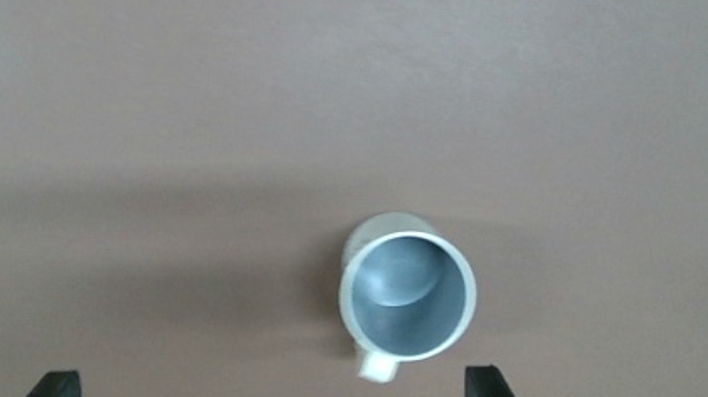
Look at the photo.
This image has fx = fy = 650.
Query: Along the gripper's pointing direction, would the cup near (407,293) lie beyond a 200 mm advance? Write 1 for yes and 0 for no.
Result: 1
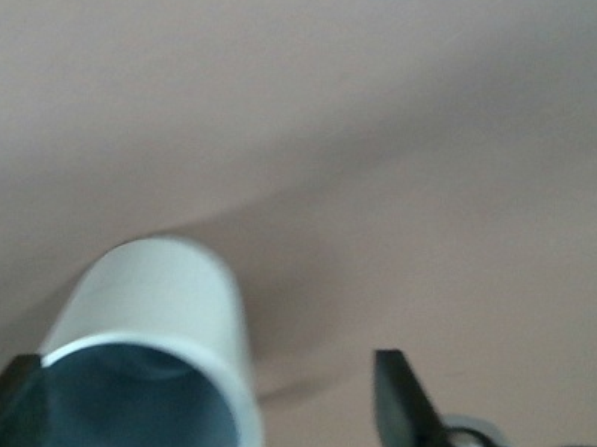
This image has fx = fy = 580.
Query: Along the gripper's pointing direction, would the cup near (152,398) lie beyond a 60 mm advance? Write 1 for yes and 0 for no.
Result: 1
